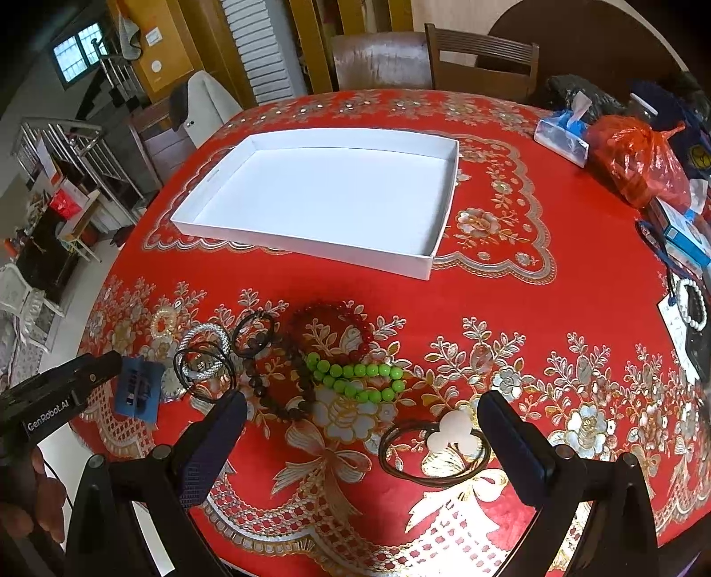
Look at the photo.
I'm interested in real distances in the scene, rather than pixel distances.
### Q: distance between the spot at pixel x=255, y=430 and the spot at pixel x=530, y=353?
about 0.230 m

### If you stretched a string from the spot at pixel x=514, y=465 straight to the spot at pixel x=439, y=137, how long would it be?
about 0.352 m

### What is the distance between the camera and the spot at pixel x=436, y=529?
about 0.145 m

